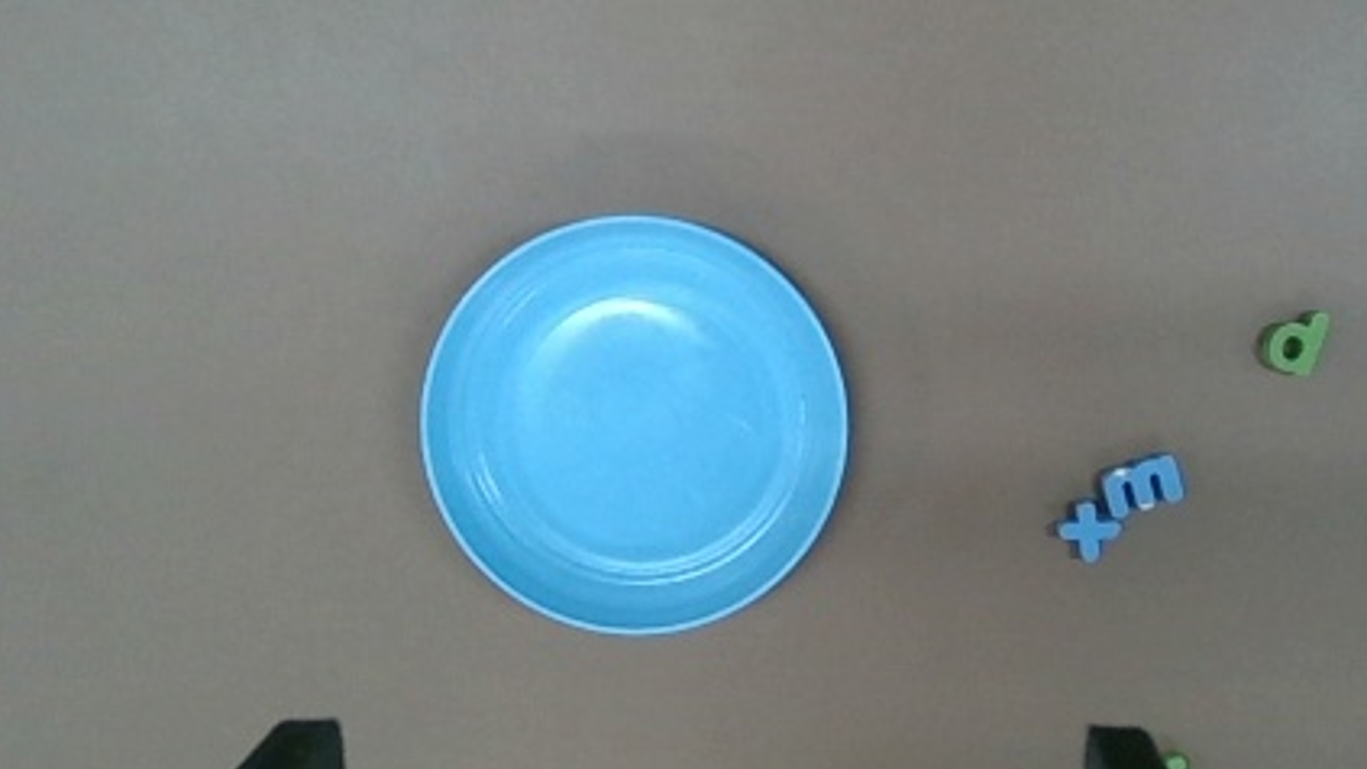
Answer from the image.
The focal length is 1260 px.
From this vantage point, how far off is the bright blue round plate? Round it.
Answer:
24 in
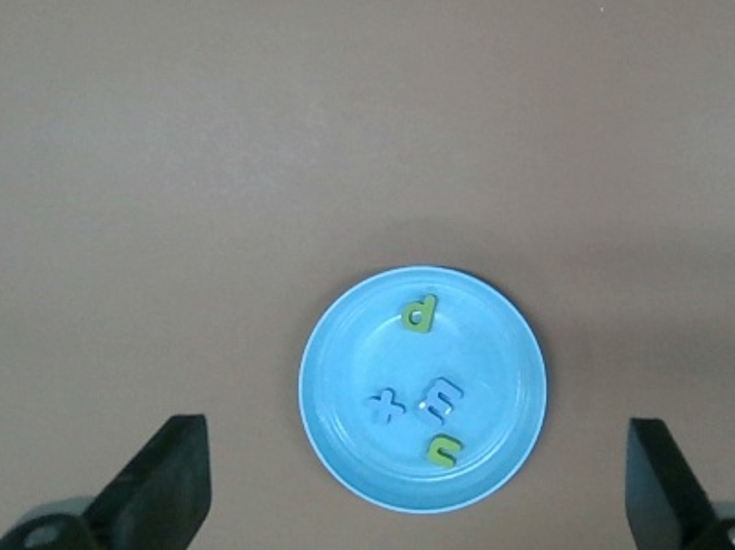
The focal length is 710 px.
From this vantage point, how far off is the bright blue round plate? Round it.
Answer:
23 in
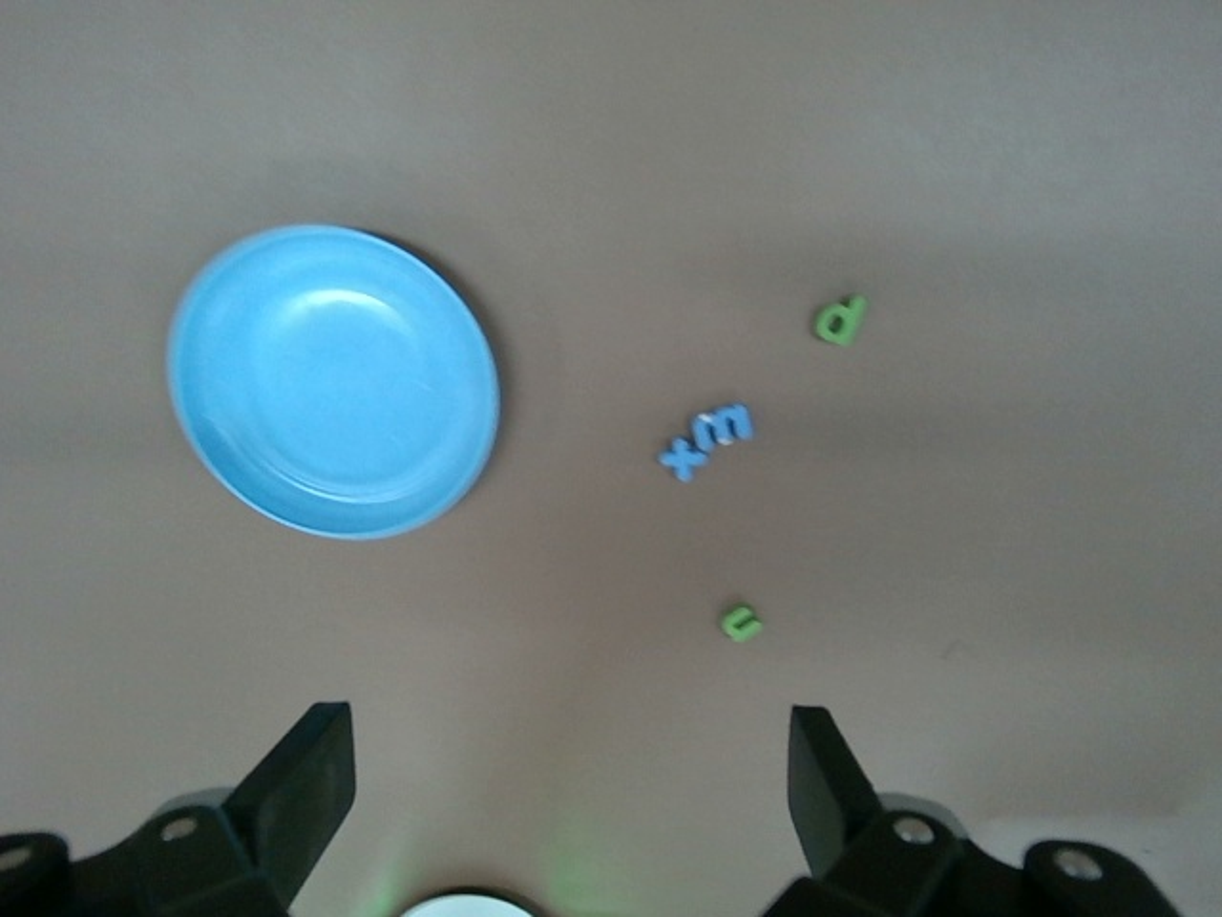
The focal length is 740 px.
From this vantage point, how far off is the blue plate? Round it.
Answer:
19 in
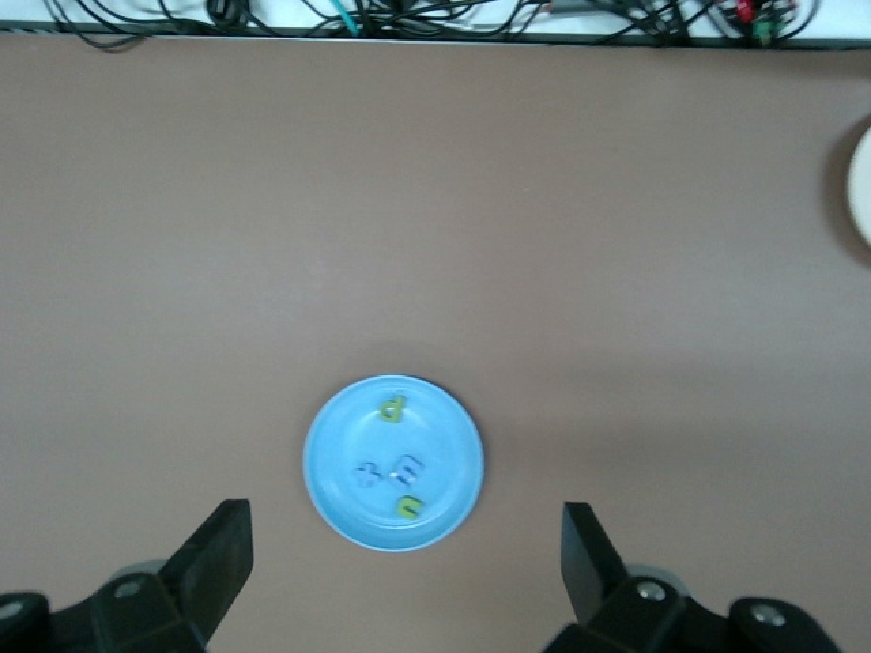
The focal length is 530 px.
From this vantage point, how far off is the bright blue round plate? Round it.
Answer:
24 in
